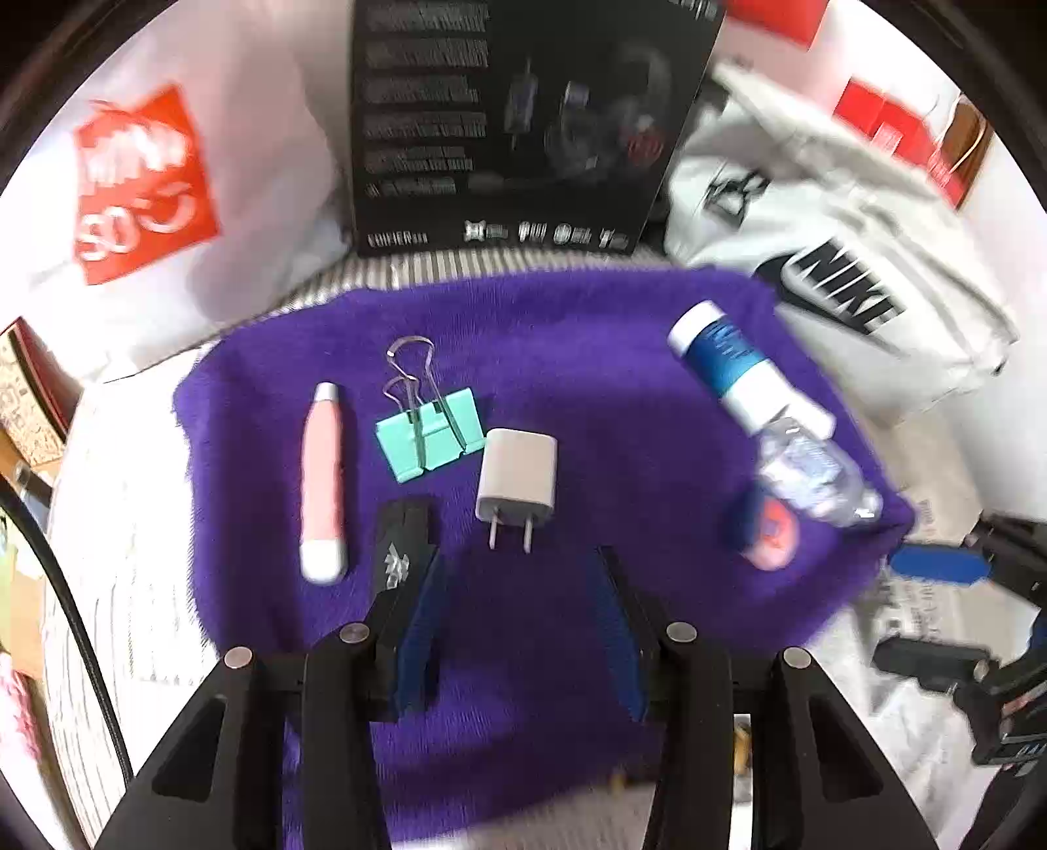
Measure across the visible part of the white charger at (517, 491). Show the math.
Physical size ≈ 2.6 cm
Edge pixels: (479, 486), (553, 496)
Apparent size = sqrt((553 - 479)^2 + (496 - 486)^2) = 75 px
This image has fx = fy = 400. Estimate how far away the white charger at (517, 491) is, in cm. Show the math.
Distance from the camera = focal length * physical size / apparent size = 400 * 2.6 / 75 = 13.9 cm
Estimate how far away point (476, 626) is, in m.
0.137
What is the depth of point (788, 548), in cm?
15.1
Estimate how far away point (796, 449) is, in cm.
16.2
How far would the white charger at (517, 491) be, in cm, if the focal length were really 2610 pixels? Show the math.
Distance from the camera = focal length * physical size / apparent size = 2610 * 2.6 / 75 = 90.5 cm
